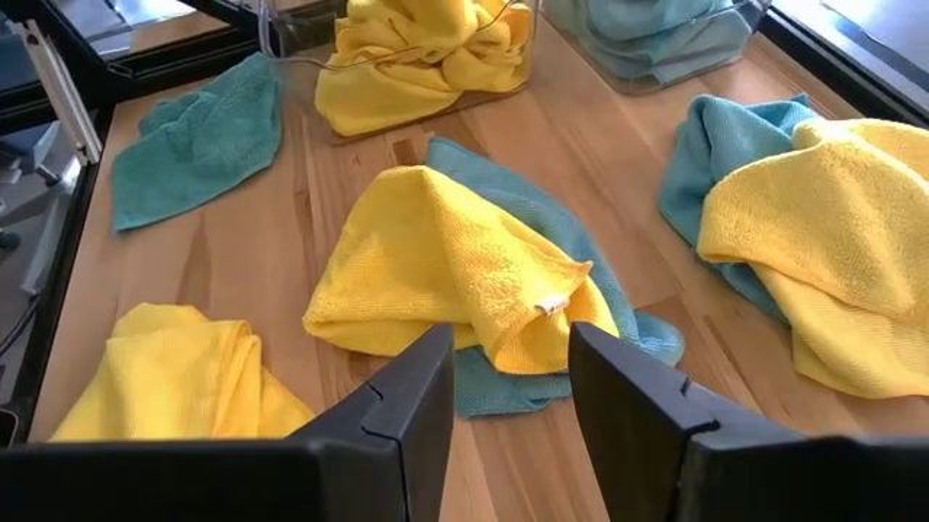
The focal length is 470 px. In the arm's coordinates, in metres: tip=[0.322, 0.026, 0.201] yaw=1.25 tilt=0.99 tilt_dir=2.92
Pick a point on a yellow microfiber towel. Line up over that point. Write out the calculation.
Yellow microfiber towel: pixel (437, 261)
Spot straight below the gripper: (544, 495)
Gap right in the picture ≈ -0.059 m
Gap up in the picture ≈ 0.137 m
Picture right, in the arm's axes = (cos(yaw), sin(yaw)) = (cos(1.25), sin(1.25)) = (0.315, 0.949)
Picture up, in the arm's axes = (-sin(yaw), cos(yaw)) = (-0.949, 0.315)
Move = gap right · picture right + gap up · picture up = -0.059 · (0.315, 0.949) + 0.137 · (-0.949, 0.315) = (-0.149, -0.013) m
New position = tip + move = (0.322, 0.026) + (-0.149, -0.013) = (0.173, 0.013) m
Distance to move = √((-0.149)² + (-0.013)²) = 0.150 m
Already lined up (within 0.02 m)? 0.150 ≥ 0.02, so no
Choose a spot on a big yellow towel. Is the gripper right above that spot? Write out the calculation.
Big yellow towel: pixel (446, 45)
Spot straight below the gripper: (544, 495)
Gap right in the picture ≈ -0.059 m
Gap up in the picture ≈ 0.374 m
Picture right, in the arm's axes = (cos(yaw), sin(yaw)) = (cos(1.25), sin(1.25)) = (0.315, 0.949)
Picture up, in the arm's axes = (-sin(yaw), cos(yaw)) = (-0.949, 0.315)
Move = gap right · picture right + gap up · picture up = -0.059 · (0.315, 0.949) + 0.374 · (-0.949, 0.315) = (-0.374, 0.062) m
New position = tip + move = (0.322, 0.026) + (-0.374, 0.062) = (-0.052, 0.088) m
Distance to move = √((-0.374)² + 0.062²) = 0.379 m
Lined up (within 0.02 m)? 0.379 ≥ 0.02, so no
